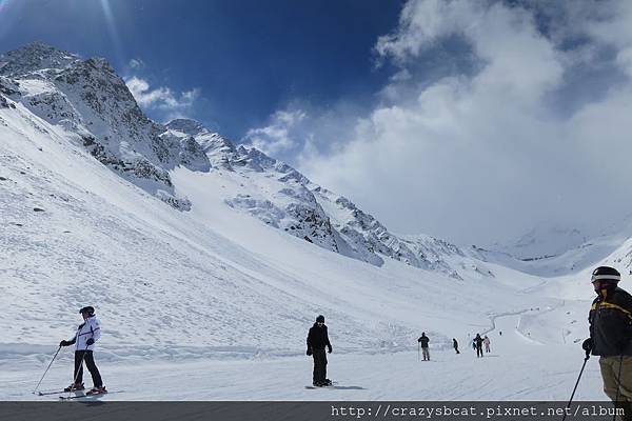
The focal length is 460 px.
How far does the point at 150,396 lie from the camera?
33.9 ft

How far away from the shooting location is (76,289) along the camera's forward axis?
830 inches

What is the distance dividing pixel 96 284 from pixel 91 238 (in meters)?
8.84

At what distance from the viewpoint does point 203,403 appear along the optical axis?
31.5 feet

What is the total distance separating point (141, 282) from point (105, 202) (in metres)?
22.6

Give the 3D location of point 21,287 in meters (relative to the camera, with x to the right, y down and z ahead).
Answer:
(-12.34, 3.25, 19.33)

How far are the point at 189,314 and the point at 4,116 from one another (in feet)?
191

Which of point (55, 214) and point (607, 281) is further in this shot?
point (55, 214)

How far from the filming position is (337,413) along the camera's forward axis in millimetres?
8719

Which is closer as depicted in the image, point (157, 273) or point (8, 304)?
point (8, 304)

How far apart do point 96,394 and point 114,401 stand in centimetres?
99

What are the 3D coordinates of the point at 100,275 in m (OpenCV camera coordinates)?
(-11.38, 3.42, 24.36)

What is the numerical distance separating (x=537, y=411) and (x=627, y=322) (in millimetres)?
3513

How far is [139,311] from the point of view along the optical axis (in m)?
21.6

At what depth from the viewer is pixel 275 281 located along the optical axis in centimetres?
4694

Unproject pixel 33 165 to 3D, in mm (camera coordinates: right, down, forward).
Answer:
(-26489, -4193, 43188)

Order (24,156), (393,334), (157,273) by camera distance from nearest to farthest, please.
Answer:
(157,273), (393,334), (24,156)

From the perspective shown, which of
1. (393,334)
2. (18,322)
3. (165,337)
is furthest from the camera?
(393,334)

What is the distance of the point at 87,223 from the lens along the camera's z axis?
110 feet

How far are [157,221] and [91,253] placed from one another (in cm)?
2802

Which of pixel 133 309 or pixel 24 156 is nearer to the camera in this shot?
pixel 133 309

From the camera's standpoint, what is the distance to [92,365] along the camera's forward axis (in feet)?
34.4

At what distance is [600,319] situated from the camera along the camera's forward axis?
6793 mm
